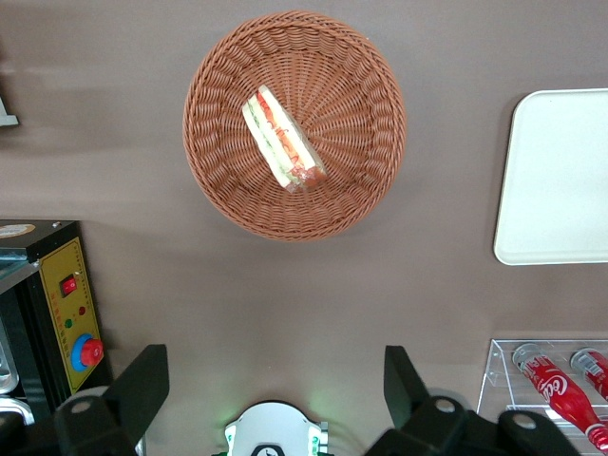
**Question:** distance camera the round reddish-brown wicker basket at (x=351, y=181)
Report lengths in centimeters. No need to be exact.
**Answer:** 54

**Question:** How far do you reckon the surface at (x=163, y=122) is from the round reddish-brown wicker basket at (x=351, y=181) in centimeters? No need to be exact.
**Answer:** 29

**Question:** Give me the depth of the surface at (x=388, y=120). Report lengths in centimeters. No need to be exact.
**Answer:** 49

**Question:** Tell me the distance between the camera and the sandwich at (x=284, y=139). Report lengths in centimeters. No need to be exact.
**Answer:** 45

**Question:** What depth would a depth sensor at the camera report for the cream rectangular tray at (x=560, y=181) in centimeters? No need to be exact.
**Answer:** 56

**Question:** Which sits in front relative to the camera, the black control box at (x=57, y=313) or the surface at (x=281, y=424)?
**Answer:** black control box at (x=57, y=313)

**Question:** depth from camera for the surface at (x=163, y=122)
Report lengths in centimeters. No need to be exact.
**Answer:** 53

